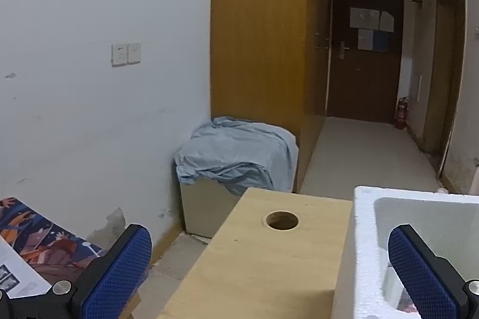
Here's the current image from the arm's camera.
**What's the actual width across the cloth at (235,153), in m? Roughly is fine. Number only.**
0.7

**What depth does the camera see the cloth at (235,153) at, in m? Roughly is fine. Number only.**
1.4

